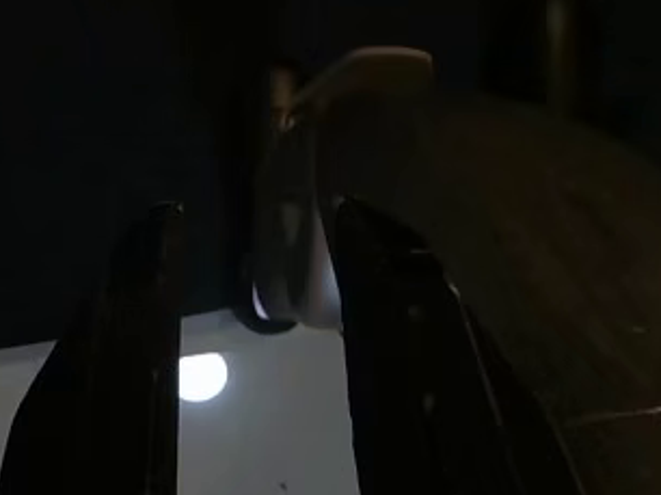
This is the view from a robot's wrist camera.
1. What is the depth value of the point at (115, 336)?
It's about 8.5 centimeters away.
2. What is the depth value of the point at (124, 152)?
It's about 61.2 centimeters away.
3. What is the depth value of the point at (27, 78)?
It's about 58.4 centimeters away.
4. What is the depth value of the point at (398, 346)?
It's about 9.0 centimeters away.
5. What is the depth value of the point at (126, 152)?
It's about 61.2 centimeters away.
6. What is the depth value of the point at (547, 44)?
It's about 64.5 centimeters away.
